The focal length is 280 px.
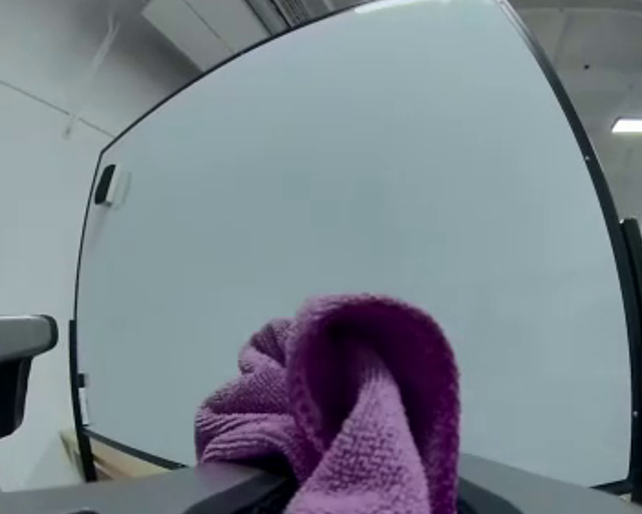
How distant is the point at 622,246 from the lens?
0.20 metres

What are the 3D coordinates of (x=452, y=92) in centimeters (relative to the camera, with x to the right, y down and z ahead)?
(17.8, -24.5, 35.0)

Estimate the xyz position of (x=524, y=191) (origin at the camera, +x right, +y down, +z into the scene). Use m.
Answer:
(0.234, -0.087, 0.274)

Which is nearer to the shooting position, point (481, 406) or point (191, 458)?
point (481, 406)

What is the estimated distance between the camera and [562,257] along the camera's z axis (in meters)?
0.24

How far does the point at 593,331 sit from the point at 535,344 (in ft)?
0.23

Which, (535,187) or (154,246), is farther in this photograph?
(154,246)

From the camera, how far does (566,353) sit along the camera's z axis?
20.8cm

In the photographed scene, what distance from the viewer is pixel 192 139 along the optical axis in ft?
1.92

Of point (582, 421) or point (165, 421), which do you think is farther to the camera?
point (165, 421)

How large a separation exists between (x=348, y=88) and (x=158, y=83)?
75.07 inches

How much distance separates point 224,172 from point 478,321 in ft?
1.56

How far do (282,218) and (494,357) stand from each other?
0.34 metres

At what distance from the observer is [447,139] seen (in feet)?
1.10

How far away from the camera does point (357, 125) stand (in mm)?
402

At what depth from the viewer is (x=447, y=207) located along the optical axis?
12.25 inches

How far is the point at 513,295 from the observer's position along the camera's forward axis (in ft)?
0.82
